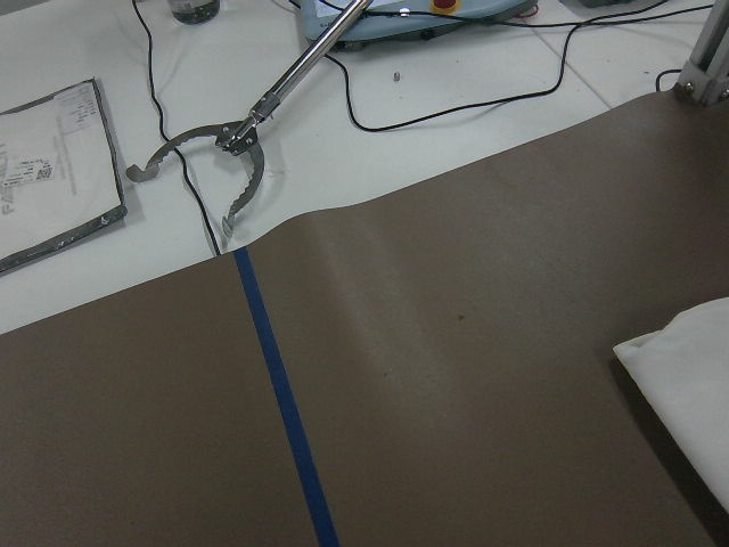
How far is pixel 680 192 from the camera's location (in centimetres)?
36.9

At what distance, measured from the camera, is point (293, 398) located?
12.56 inches

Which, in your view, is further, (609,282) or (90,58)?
(90,58)

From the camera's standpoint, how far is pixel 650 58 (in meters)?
0.602

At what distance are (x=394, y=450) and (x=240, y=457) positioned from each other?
0.290ft

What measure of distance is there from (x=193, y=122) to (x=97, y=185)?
13.1cm

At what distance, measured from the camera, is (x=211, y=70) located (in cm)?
68.0

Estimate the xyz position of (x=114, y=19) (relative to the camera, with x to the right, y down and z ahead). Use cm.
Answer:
(-36.6, -37.5, 77.0)

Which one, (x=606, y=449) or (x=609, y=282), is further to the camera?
(x=609, y=282)

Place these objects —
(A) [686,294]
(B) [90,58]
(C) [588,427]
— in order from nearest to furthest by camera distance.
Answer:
(C) [588,427] → (A) [686,294] → (B) [90,58]

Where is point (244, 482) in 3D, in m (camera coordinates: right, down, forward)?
(-0.067, 0.115, 0.296)

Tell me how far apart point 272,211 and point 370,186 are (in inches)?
4.07

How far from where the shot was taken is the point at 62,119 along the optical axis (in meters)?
0.654

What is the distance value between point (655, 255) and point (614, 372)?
9.0 cm

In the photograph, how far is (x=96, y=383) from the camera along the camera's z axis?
33.9cm

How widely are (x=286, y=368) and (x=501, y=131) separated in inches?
14.67

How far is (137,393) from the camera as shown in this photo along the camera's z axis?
33.2 centimetres

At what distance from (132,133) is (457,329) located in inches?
19.37

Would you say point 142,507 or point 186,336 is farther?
point 186,336

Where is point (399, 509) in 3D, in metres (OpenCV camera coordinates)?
(0.018, 0.123, 0.280)

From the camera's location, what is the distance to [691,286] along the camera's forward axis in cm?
33.1

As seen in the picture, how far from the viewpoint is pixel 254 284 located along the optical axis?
366 millimetres

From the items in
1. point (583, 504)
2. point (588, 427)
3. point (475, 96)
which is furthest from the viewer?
point (475, 96)
